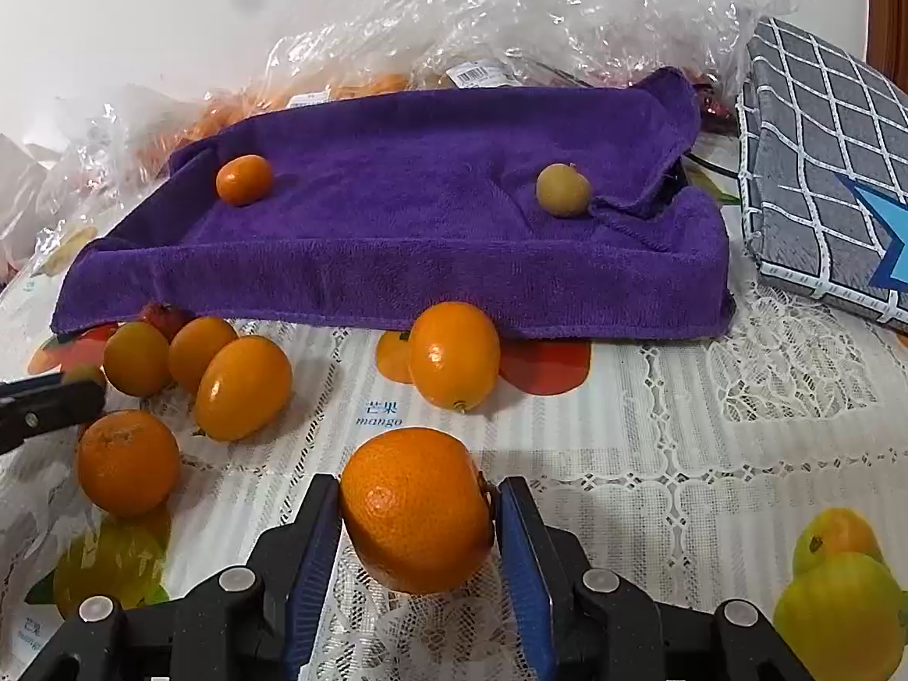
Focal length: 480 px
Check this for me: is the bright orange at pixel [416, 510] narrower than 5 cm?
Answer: yes
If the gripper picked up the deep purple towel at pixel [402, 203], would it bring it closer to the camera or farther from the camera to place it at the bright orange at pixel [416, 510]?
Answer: closer
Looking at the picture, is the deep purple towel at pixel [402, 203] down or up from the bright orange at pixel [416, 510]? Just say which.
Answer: up
